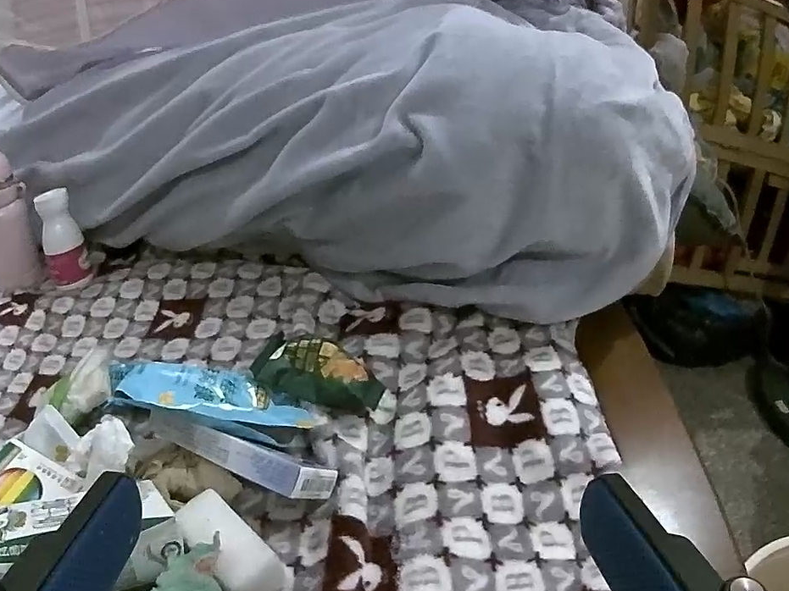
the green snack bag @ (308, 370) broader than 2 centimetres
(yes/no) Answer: yes
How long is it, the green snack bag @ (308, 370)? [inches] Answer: 3.4 inches
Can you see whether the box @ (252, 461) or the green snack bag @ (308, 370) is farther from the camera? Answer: the green snack bag
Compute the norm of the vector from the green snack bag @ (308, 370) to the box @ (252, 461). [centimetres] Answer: 9.2 centimetres
